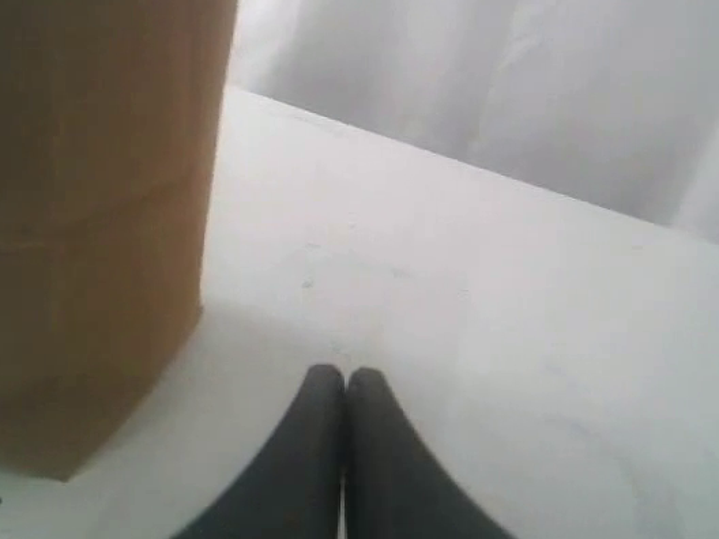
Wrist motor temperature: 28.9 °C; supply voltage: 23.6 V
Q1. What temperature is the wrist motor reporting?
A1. 28.9 °C

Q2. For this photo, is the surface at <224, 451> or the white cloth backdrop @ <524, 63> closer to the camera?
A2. surface at <224, 451>

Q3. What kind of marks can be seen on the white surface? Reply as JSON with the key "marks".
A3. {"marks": "faint grey smudges and small specks"}

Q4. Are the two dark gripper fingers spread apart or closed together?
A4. Closed together

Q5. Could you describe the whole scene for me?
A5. A gripper's dark fingers reach in from the bottom over a white surface. A brown, cardboard-like object stands on the left, and a pale, softly shaded backdrop hangs behind the surface.

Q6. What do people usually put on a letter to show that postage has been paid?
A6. A stamp

